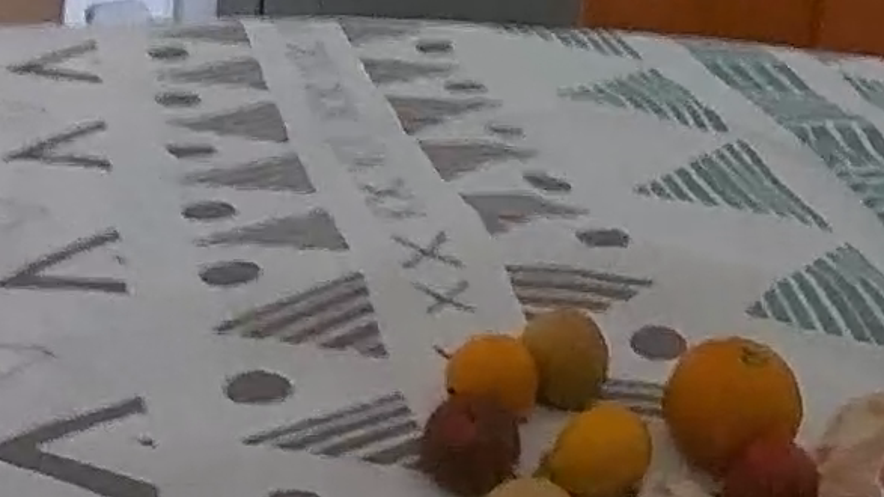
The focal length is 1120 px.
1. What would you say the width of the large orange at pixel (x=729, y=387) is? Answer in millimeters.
~37 millimeters.
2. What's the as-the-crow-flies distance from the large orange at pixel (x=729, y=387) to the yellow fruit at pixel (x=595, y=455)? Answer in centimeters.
~4.1 centimeters.
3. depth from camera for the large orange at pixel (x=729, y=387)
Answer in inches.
~11.4 inches.
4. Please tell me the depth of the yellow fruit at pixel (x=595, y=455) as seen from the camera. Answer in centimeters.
~28.1 centimeters.
